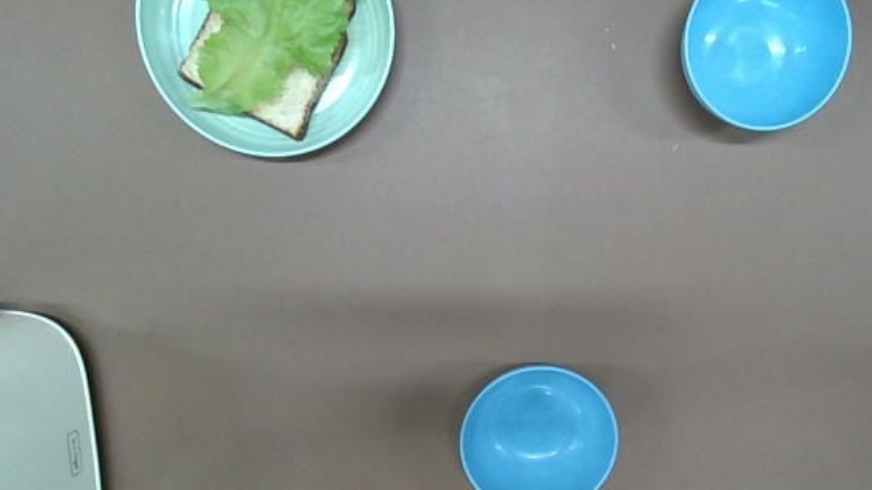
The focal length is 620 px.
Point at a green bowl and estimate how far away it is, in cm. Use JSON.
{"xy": [170, 2], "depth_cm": 48.9}
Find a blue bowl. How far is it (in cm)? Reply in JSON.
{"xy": [768, 23], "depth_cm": 51.4}
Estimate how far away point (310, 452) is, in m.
0.57
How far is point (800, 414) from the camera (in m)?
0.58
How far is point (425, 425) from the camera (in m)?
0.57
